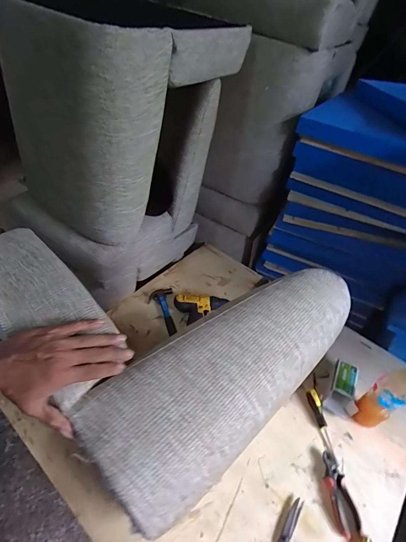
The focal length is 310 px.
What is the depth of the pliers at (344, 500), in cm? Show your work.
Edge pixels: (325, 449), (351, 538)
Real span parallel to the image plane ≈ 22.8 cm
Span in pixels = √((351 - 325)² + (538 - 449)²) = 93 px
Depth = focal length × real span / span in pixels = 310 × 22.8 / 93 = 76.0 cm
